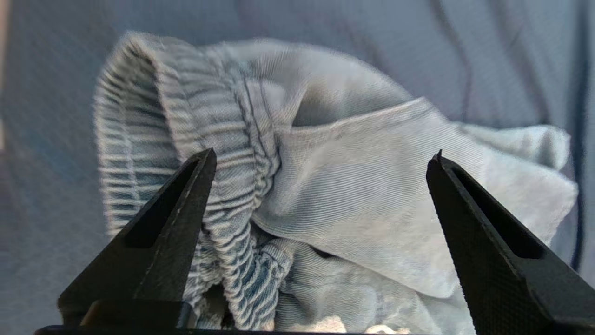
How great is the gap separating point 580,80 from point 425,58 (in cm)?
25.5

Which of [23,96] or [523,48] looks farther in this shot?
[523,48]

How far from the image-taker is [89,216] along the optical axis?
0.554ft

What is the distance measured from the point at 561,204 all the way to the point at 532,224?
1.60 inches

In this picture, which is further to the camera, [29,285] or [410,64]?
[410,64]

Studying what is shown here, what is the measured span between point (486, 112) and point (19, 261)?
416 mm

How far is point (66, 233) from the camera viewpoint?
16.5cm

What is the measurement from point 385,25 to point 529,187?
230 millimetres

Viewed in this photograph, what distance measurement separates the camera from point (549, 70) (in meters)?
0.37

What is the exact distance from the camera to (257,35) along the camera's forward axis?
0.21 meters

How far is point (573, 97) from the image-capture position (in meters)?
0.39

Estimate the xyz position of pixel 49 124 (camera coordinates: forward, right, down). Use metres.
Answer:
(0.161, -0.133, -0.025)

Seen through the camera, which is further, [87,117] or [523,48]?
[523,48]

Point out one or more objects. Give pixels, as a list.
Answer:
- waistband (223, 153)

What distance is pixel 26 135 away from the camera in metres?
0.16

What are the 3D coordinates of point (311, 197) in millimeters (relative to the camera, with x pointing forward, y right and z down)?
(192, 9, 16)

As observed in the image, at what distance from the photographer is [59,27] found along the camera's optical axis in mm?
159

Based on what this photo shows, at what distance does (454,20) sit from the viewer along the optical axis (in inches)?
12.75
